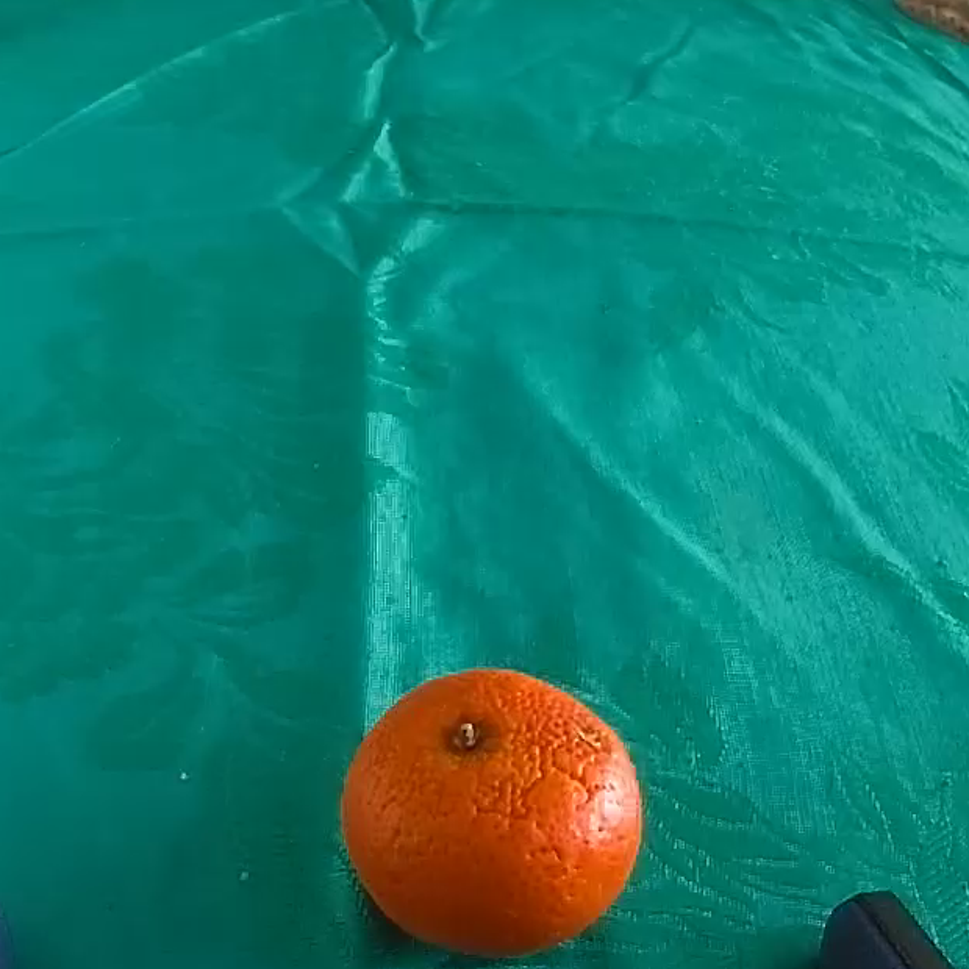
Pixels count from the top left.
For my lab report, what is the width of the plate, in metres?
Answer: no plate visible
